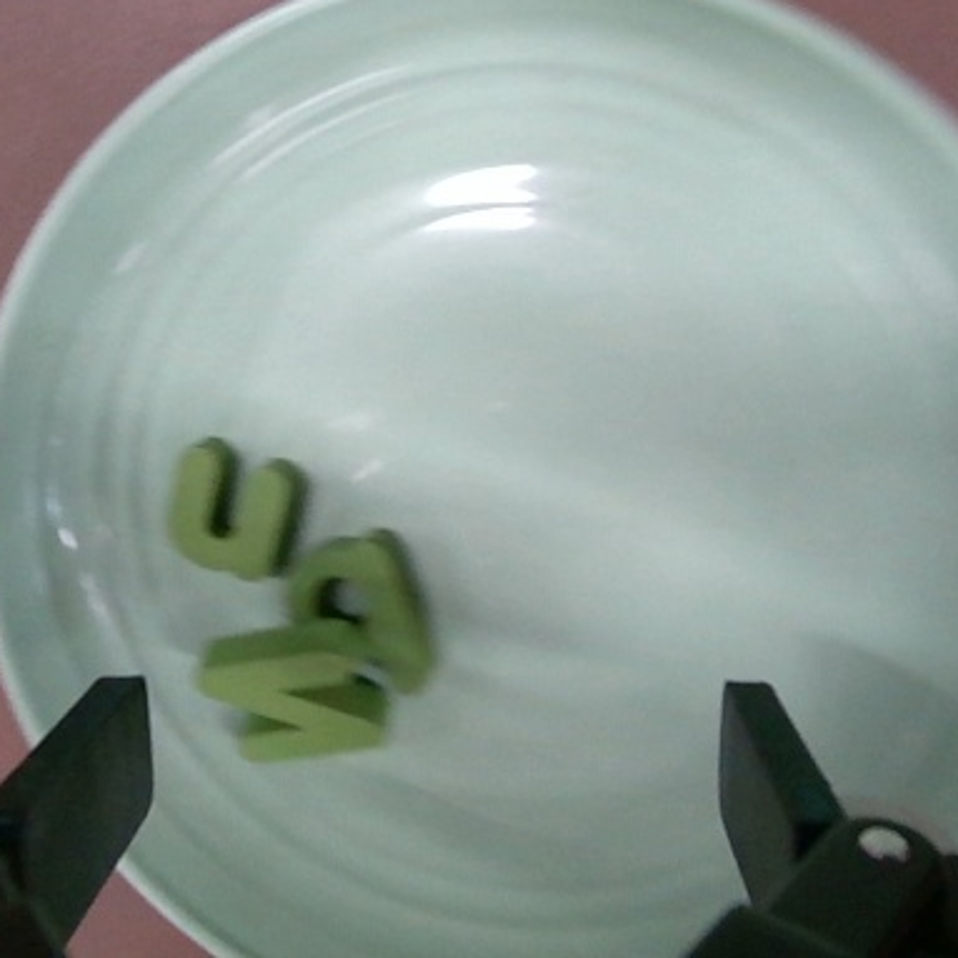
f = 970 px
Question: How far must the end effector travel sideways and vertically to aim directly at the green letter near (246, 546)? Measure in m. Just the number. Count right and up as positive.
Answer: (-0.038, 0.025)

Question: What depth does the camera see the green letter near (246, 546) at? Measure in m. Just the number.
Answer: 0.188

